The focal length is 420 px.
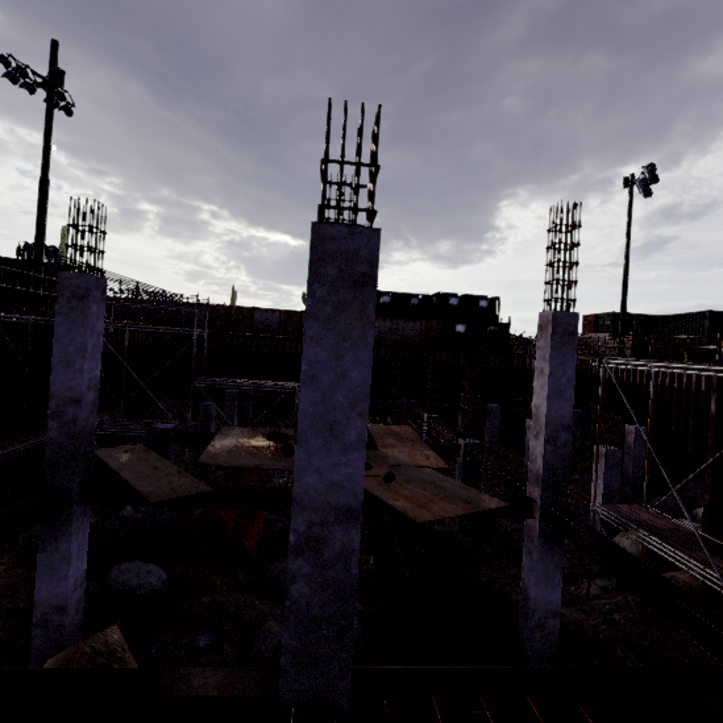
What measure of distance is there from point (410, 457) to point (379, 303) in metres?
30.0

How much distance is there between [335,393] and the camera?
3.64m

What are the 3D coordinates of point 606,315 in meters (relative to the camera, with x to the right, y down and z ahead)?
(26.99, -5.12, 46.00)

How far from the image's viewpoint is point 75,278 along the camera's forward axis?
26.6 ft

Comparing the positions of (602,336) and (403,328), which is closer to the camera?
(403,328)

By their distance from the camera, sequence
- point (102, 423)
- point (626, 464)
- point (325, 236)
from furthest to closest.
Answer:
point (626, 464) → point (102, 423) → point (325, 236)

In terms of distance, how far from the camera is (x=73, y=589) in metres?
8.55

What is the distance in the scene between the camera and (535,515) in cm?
932

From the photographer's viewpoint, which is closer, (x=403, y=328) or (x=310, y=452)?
(x=310, y=452)

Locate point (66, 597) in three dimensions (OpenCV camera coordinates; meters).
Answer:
(-5.68, 4.53, 8.39)

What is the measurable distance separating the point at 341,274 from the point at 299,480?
5.89 feet

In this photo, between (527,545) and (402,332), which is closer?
(527,545)

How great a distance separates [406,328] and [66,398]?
2974 cm

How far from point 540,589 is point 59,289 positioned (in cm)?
1156

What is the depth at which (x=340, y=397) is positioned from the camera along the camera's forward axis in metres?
3.65

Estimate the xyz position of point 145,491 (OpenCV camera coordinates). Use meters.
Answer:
(-4.15, 2.50, 8.26)

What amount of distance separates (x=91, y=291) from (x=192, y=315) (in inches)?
1094

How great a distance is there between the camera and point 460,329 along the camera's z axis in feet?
120

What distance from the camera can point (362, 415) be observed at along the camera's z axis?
12.1 ft

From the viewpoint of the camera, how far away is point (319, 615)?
12.2 feet

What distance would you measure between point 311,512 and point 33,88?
71.9 feet

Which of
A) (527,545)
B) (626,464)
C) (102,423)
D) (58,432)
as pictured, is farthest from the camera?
(626,464)

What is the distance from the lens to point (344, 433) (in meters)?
3.67
